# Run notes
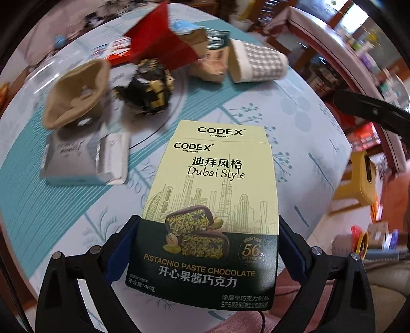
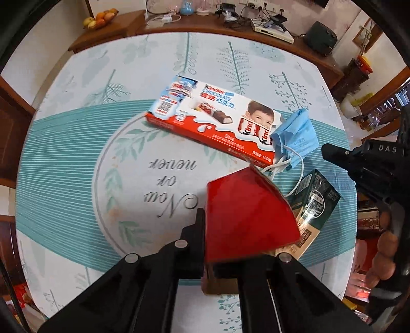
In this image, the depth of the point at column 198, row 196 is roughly 6.6 inches.
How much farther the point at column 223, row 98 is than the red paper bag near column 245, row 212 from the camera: 3.6 inches.
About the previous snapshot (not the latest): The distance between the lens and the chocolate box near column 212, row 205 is 4.0 inches.
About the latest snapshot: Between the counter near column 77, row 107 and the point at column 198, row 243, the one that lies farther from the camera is the counter near column 77, row 107.
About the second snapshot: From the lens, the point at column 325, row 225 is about 6.7 inches away.
